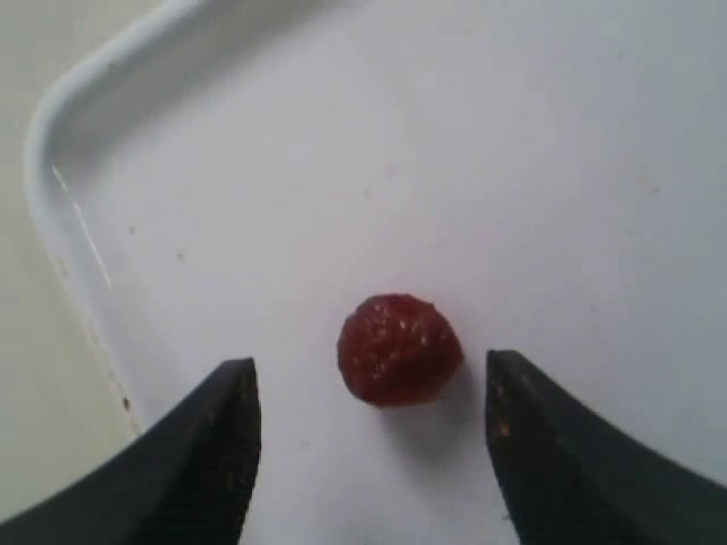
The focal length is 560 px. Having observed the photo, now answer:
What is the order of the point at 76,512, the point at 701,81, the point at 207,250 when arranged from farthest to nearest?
1. the point at 207,250
2. the point at 701,81
3. the point at 76,512

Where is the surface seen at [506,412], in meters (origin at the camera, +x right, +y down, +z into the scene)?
(0.027, 0.031, 0.104)

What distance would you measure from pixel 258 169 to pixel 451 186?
52 mm

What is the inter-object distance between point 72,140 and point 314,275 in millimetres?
81

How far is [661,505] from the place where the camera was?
6.3 cm

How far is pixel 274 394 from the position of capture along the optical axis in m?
0.154

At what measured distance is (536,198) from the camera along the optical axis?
134 mm

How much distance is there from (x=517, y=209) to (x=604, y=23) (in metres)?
0.046

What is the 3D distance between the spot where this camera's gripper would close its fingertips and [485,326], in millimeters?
37

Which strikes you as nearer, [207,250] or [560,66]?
[560,66]

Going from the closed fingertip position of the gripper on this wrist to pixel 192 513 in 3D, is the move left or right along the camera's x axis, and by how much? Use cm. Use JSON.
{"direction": "left", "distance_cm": 2.6}

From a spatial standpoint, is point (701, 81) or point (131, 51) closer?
point (701, 81)

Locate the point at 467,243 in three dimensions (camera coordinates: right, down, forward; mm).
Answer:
(26, -1, 139)

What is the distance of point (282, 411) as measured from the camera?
154 millimetres

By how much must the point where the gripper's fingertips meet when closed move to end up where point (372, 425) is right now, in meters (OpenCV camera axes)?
(0.001, 0.015, 0.028)

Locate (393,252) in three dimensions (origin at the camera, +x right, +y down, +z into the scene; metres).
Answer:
(0.008, 0.001, 0.144)

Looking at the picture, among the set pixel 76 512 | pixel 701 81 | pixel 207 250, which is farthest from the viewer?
pixel 207 250

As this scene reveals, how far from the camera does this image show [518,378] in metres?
0.100

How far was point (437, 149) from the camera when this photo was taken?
0.139 m

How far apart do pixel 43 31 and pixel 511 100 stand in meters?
0.135

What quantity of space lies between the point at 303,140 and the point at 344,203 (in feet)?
0.066

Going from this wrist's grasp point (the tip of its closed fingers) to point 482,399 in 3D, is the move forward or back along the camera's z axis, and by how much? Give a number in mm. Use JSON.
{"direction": "forward", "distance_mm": 20}

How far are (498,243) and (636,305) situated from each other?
3.4 centimetres

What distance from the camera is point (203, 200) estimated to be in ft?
0.512

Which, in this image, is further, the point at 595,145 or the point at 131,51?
the point at 131,51

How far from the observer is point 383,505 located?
14.8cm

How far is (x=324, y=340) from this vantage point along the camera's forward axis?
150 millimetres
